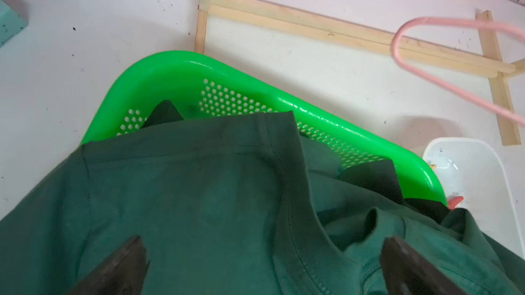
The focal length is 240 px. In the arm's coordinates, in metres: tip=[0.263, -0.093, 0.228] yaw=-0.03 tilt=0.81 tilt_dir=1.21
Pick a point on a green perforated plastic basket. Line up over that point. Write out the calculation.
Green perforated plastic basket: at (208, 90)
Where the gripper would land: (224, 222)
Gap right in the image ≈ -0.011 m
Gap up in the image ≈ 0.117 m
Image right, in the arm's axes = (cos(yaw), sin(yaw)) = (cos(-0.03), sin(-0.03)) = (1.000, -0.030)
Image up, in the arm's axes = (-sin(yaw), cos(yaw)) = (0.030, 1.000)
Move = gap right · image right + gap up · image up = -0.011 · (1.000, -0.030) + 0.117 · (0.030, 1.000) = (-0.007, 0.117) m
Target = tip + move = (0.263, -0.093) + (-0.007, 0.117) = (0.256, 0.024) m
Distance to move = √((-0.007)² + 0.117²) = 0.117 m
Already lined up (within 0.02 m)? 0.117 ≥ 0.02, so no
